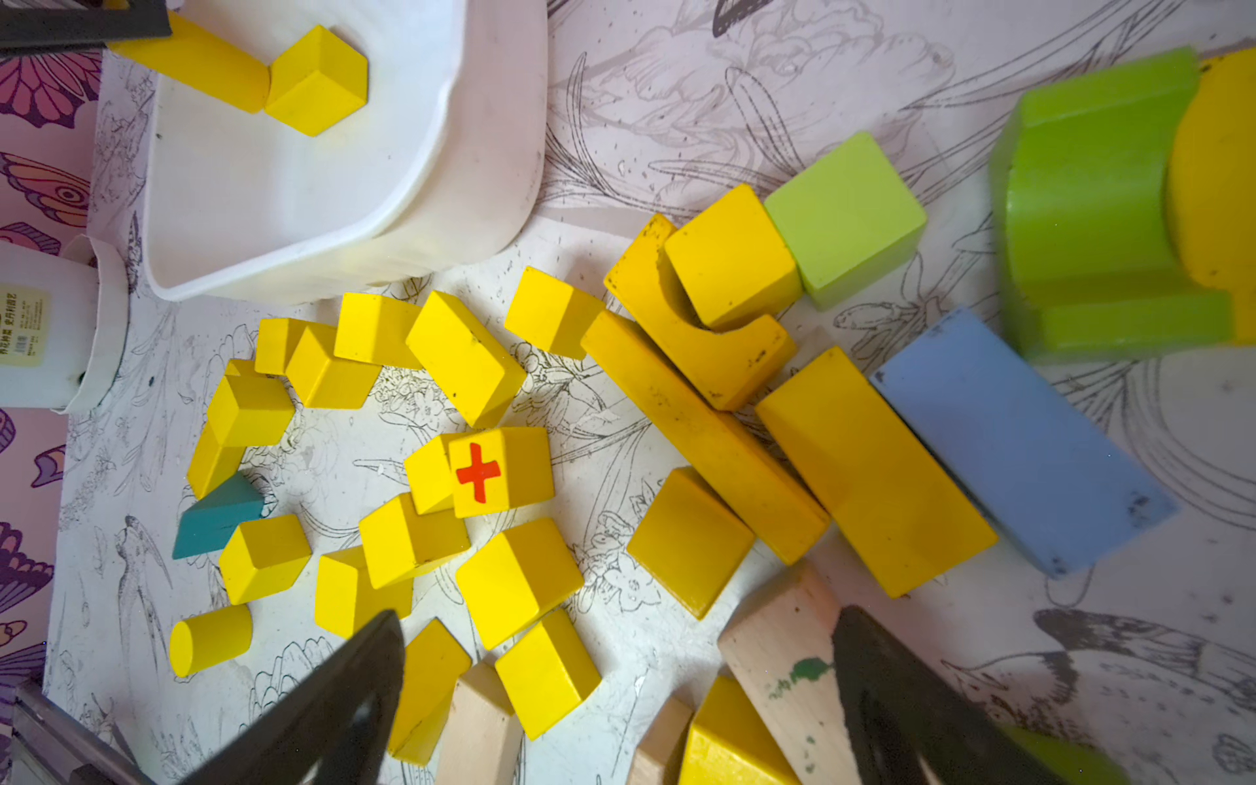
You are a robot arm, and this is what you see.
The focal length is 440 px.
If the wrist camera rolled 180 degrees about its lens axis, on which side of the yellow block at 913,527 would the yellow cube at 320,69 appear, left or right? Answer: Right
Which of the blue block at 1066,494 or the yellow cube at 320,69 would a ball rolled straight from the camera at constant speed hit first, if aimed at each in turn? Answer: The blue block
If motion from the red cross's position to the blue block at 1066,494's position continued one more equal step, would it end up to the right or left of the blue block at 1066,494? Answer: Right
Which statement about distance from the camera is false: the yellow cube at 320,69 is nearer or the yellow block at 913,527 is nearer? Answer: The yellow cube is nearer
Working leftmost-first in the camera view, which should be grasped before the other, the blue block at 1066,494 or the red cross? Answer: The red cross
